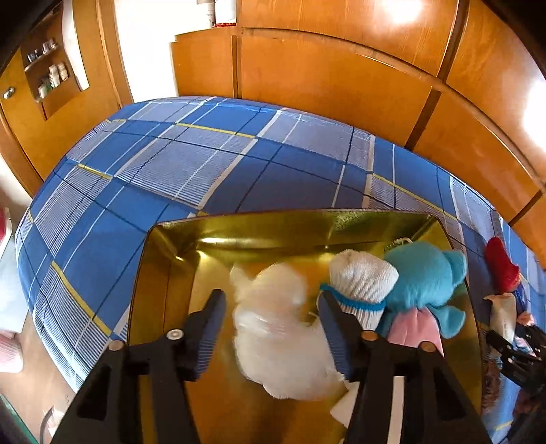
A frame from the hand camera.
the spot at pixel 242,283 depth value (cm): 17
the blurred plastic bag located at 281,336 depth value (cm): 12
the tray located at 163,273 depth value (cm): 16
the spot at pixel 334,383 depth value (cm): 11
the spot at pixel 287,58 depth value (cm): 28
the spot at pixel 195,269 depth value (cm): 18
